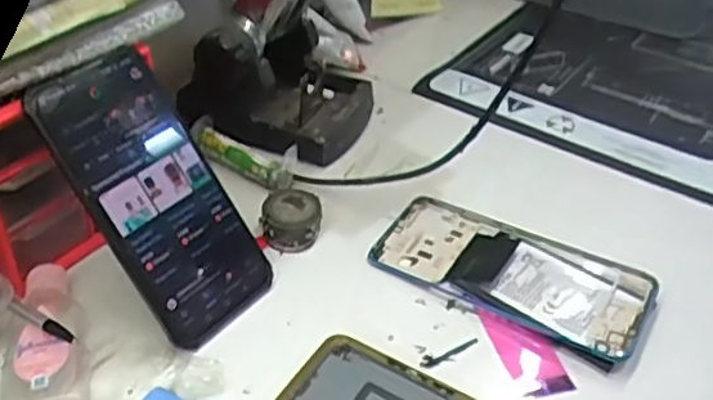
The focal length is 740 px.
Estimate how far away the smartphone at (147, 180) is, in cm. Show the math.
Edges: (73, 69), (228, 324)
Real size across the view ≈ 17.2 cm
Apparent size = √((228 - 73)² + (324 - 69)²) = 298 px
Distance = focal length × real size / apparent size = 740 × 17.2 / 298 = 42.7 cm
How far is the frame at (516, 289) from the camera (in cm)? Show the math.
Edges: (396, 217), (642, 329)
Real size across the view ≈ 16.9 cm
Apparent size = √((642 - 396)² + (329 - 217)²) = 270 px
Distance = focal length × real size / apparent size = 740 × 16.9 / 270 = 46.3 cm
